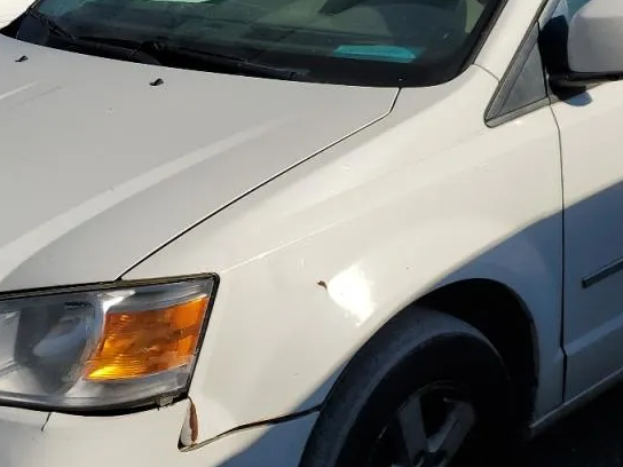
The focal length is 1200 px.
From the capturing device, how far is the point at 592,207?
297 cm

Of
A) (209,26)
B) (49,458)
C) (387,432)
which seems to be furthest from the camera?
(209,26)

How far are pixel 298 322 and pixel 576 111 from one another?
3.29ft

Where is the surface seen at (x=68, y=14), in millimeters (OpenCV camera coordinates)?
(-727, -659, 3646)

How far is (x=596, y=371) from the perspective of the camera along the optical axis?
10.5 feet

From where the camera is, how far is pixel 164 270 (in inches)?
87.7

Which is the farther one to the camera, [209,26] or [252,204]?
[209,26]

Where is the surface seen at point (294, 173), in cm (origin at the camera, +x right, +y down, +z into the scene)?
(-3, -12, 243)

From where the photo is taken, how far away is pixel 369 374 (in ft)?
8.10

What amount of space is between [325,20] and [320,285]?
99 cm

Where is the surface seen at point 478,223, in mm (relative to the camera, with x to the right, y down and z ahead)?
(372, -22, 2664)

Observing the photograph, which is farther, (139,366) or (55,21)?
(55,21)

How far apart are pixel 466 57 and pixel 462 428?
868 mm

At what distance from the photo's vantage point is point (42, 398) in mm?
2217

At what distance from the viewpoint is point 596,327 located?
3121 mm

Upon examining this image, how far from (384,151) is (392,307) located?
0.33m

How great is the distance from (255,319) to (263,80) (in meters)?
0.81

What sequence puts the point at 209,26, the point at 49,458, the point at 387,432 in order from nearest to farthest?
the point at 49,458 → the point at 387,432 → the point at 209,26

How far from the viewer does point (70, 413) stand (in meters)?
2.19

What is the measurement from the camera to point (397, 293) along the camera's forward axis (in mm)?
2482

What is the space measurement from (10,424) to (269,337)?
486 millimetres

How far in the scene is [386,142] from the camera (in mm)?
2538
